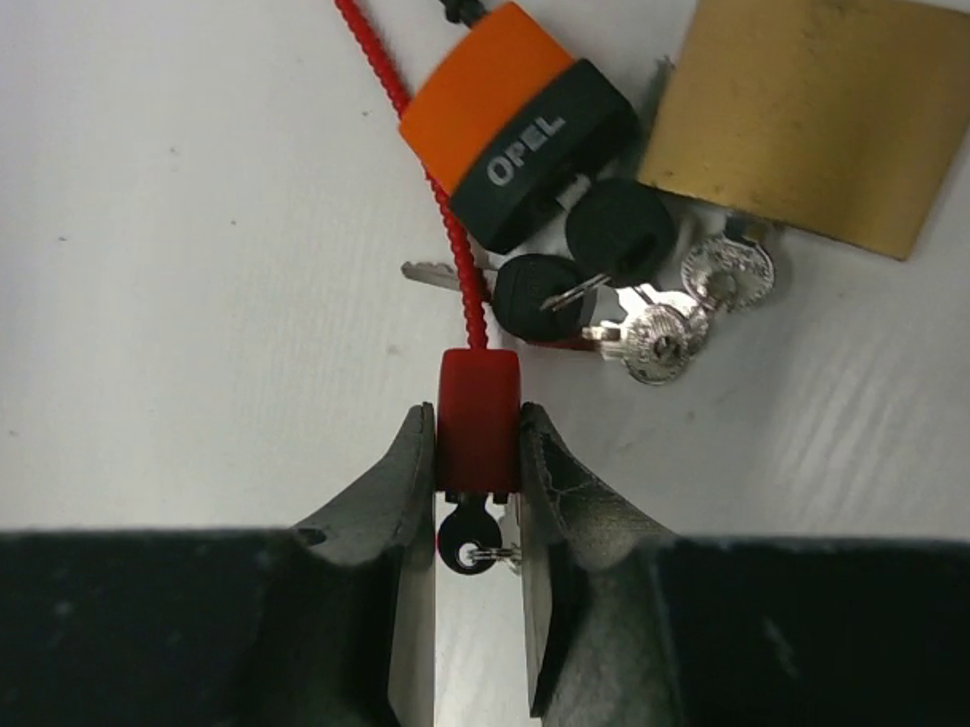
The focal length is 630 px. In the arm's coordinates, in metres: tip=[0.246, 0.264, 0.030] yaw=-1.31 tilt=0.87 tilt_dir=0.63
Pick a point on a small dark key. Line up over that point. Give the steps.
Small dark key: at (528, 279)
Going straight down, the gripper lands at: (516, 401)
Error right in the image ≈ 0.008 m
Error up in the image ≈ 0.032 m
Image right, in the arm's axes = (cos(yaw), sin(yaw)) = (cos(-1.31), sin(-1.31)) = (0.258, -0.966)
Image up, in the arm's axes = (-sin(yaw), cos(yaw)) = (0.966, 0.258)
Move = error right × image right + error up × image up = 0.008 × (0.258, -0.966) + 0.032 × (0.966, 0.258) = (0.033, 0.001) m
Target = tip + move = (0.246, 0.264) + (0.033, 0.001) = (0.279, 0.265) m
Length of the move = √(0.033² + 0.001²) = 0.033 m
Lined up before the move (within 0.02 m)? 0.033 ≥ 0.02, so no
